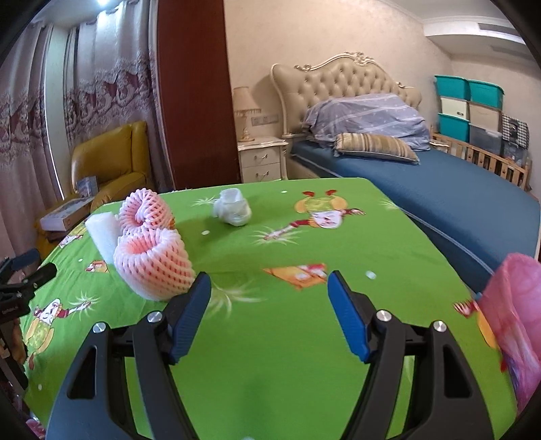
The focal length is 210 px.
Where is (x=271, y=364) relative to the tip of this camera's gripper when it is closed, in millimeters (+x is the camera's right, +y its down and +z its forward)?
(0, 77, 11)

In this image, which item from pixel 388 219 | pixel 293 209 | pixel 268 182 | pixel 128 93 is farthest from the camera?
pixel 128 93

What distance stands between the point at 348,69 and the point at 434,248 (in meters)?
2.22

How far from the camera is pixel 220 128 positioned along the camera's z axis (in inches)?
27.91

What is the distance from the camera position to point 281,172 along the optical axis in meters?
1.73

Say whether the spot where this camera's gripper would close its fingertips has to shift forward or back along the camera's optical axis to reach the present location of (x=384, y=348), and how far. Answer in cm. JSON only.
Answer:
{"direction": "back", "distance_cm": 7.4}

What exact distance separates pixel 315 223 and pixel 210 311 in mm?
202

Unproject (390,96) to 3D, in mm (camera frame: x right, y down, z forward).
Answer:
(1169, -1228, 1496)

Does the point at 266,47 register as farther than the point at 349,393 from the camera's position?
Yes

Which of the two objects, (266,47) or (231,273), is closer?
(231,273)

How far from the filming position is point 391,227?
0.29 metres

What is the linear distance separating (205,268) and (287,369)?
6.23 inches

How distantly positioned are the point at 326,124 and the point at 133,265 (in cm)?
163.2

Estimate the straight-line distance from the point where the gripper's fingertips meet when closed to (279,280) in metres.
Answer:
0.10

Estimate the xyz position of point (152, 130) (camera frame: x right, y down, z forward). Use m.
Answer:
(-1.014, -0.797, 1.465)

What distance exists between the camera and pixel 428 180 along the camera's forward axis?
79.8cm

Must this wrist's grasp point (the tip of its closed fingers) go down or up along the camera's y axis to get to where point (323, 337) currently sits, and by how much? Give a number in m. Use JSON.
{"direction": "down", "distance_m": 0.062}

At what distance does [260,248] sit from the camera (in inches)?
10.92

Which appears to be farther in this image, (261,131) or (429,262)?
(261,131)

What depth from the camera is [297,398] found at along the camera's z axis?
0.367 ft

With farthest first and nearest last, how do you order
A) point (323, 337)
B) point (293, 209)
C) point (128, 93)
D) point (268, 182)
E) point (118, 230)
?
point (128, 93) > point (268, 182) > point (293, 209) > point (118, 230) > point (323, 337)

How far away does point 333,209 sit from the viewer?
13.86 inches

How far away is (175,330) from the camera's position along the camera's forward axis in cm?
6.8

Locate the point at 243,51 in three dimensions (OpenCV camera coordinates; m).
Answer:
(-0.250, -1.609, 1.454)

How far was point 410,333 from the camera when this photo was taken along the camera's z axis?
0.07 m

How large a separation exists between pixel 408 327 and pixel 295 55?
2268 mm

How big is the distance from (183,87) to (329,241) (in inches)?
28.70
